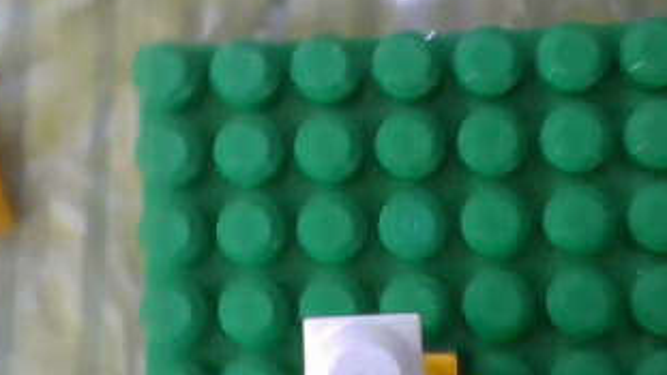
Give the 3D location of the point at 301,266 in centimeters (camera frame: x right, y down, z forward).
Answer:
(-1.0, 2.4, 29.0)

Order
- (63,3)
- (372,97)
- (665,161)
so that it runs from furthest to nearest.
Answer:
(63,3) > (372,97) > (665,161)

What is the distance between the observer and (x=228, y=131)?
293 millimetres

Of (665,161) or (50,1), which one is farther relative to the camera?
(50,1)

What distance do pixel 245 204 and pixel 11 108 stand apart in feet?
0.517

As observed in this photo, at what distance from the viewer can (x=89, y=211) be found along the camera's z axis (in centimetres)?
39.7

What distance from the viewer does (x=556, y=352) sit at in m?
0.272

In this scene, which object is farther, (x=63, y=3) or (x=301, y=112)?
(x=63, y=3)

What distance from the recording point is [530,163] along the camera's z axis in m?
0.282

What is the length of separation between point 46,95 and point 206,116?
0.418 feet

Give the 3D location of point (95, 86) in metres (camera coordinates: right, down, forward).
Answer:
(-0.095, -0.040, 0.400)

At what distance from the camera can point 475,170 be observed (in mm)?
280

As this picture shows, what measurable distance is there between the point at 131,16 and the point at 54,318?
0.412 feet

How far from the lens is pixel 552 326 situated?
0.273m

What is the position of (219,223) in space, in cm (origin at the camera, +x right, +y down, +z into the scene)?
(-3.4, 1.1, 28.8)

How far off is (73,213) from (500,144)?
0.195 metres

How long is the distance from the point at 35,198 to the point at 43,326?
0.052 metres

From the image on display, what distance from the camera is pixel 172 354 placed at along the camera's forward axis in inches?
11.36

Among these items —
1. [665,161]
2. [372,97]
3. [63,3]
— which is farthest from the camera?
[63,3]

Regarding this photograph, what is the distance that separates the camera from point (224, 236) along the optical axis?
0.288 meters

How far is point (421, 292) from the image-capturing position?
0.906ft

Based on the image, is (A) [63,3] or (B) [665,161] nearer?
(B) [665,161]
